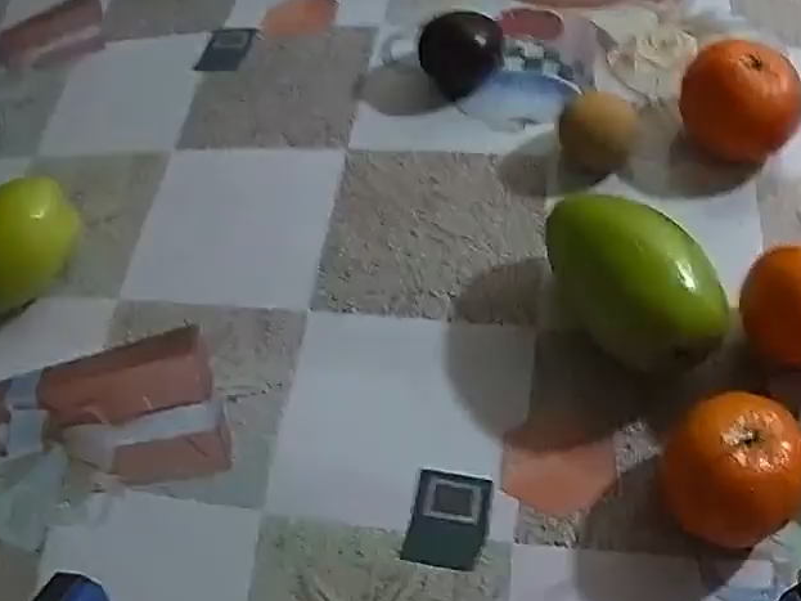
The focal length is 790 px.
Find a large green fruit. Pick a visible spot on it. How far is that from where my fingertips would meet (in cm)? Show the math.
Where the fingertips would meet: at (431, 554), depth ≈ 13.1 cm
Large green fruit: at (638, 282), depth ≈ 20.0 cm
Forward = object depth - fingertip depth = 20.0 - 13.1 = 6.9 cm
Right of the fingertips ≈ 5.3 cm
Down from the fingertips ≈ -5.2 cm
Straight-line distance = √(forward² + right² + down²) = √(6.9² + 5.3² + (-5.2)²) = 10.1 cm
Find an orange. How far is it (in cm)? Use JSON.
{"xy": [738, 456], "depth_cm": 17.7}
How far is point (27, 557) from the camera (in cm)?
20.2
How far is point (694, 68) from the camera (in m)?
0.24
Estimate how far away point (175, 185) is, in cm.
27.0
